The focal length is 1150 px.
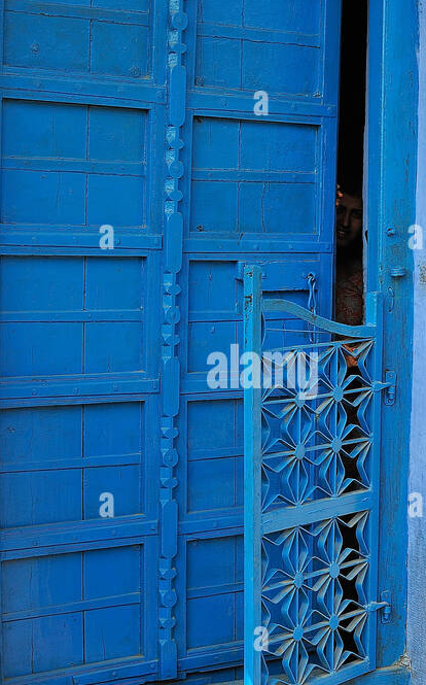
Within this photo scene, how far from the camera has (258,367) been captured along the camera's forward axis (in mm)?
3736

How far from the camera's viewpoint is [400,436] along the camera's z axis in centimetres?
443

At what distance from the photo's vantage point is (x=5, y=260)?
3990 millimetres

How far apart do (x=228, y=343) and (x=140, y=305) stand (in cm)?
39

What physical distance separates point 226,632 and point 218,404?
0.90 metres

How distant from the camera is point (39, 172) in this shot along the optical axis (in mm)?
4035

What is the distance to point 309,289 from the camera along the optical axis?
4.48 m

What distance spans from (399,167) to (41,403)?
5.29 feet

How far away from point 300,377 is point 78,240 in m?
0.92

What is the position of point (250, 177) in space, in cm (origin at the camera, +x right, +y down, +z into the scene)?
(14, -62, 437)

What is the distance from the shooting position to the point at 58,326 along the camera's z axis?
4080 mm

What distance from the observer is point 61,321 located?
4.08m

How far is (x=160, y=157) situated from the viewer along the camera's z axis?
165 inches

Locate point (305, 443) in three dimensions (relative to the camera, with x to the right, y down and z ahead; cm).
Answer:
(33, 36, 411)

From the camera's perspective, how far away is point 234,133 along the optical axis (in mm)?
4337

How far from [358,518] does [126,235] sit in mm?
1386

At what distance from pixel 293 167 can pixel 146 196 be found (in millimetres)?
636

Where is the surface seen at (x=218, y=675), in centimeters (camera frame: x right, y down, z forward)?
(2, 130, 441)
